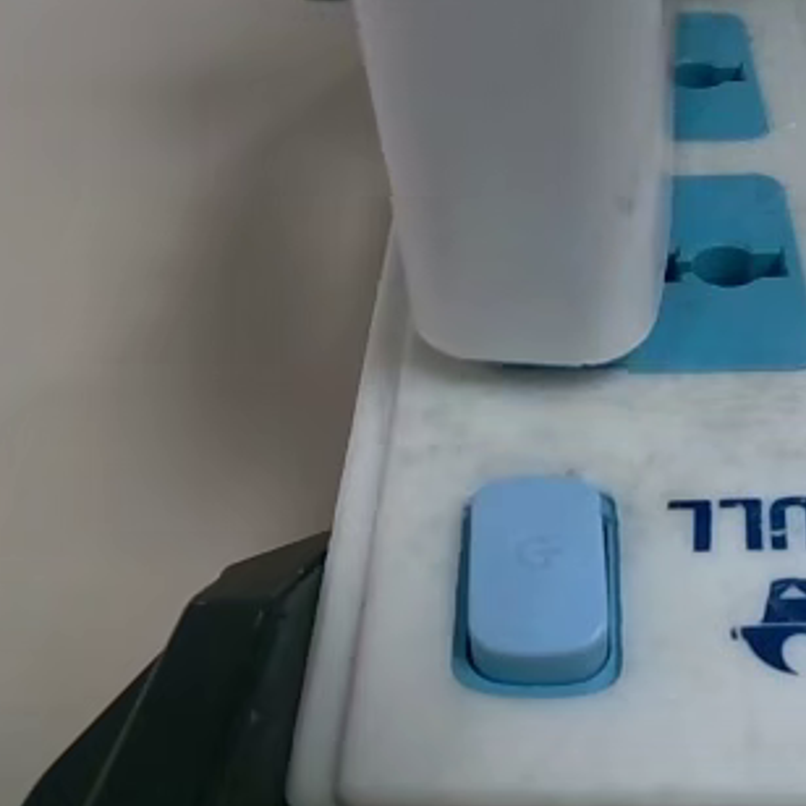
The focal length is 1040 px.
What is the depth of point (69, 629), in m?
0.113
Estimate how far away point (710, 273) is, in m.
0.110
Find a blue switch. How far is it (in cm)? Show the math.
Pixel: (535, 579)
Edges: (467, 580), (608, 580)
Size in the image = 608 − 467 = 141 px
True size ≈ 1.1 cm
Distance from the camera = focal length × true size ÷ size in the image = 1040 × 1.1 ÷ 141 = 8.1 cm
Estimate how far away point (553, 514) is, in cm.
8.3
